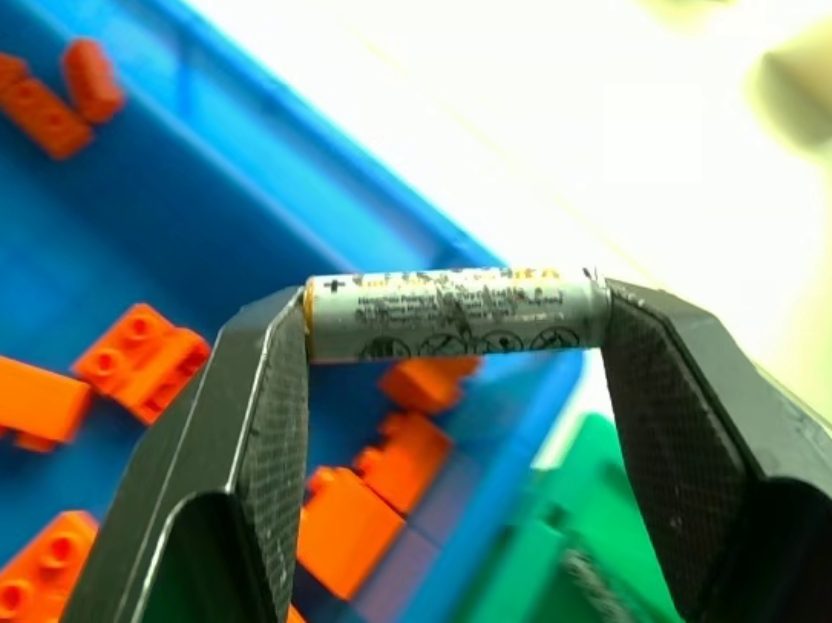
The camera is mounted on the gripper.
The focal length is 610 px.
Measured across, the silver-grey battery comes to 1.4 centimetres.
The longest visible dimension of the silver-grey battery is 4.7 centimetres.
